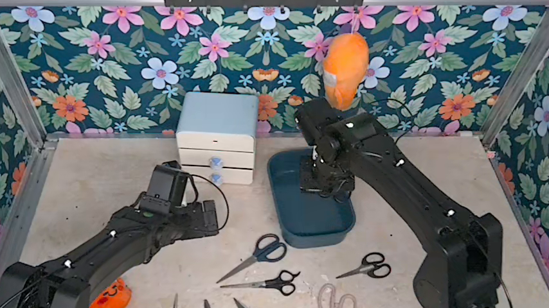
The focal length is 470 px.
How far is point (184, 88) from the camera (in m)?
1.15
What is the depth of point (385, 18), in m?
1.01
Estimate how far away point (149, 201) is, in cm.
74.7
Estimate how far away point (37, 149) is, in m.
1.26
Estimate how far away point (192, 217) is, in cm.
86.0
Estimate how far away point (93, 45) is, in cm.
106.0
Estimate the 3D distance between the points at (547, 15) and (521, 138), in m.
0.29
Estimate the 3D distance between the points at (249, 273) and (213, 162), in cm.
26.2
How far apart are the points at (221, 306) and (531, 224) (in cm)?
74.9
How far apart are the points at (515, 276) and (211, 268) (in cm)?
63.8
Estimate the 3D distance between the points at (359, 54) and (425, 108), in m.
0.34
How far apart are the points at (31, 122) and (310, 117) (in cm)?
78.5
